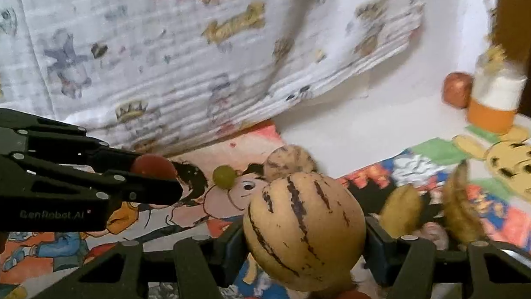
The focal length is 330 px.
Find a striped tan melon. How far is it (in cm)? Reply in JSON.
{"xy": [305, 229], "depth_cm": 11.0}
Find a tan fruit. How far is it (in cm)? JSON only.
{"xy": [401, 210], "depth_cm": 26.4}
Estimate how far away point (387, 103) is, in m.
0.51
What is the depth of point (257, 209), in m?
0.12
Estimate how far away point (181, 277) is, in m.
0.07
